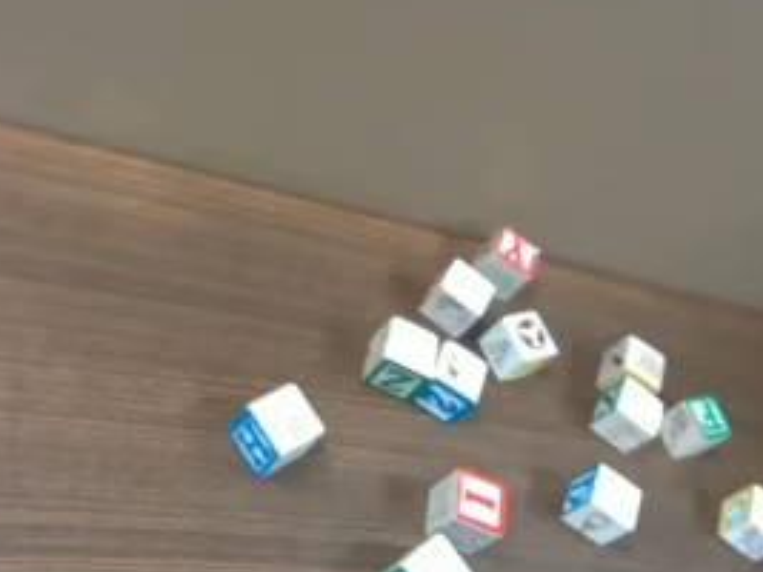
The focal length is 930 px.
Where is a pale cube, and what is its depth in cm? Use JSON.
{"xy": [604, 496], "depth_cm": 52.1}
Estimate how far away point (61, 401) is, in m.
0.438
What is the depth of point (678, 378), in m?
0.652
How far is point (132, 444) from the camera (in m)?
0.442
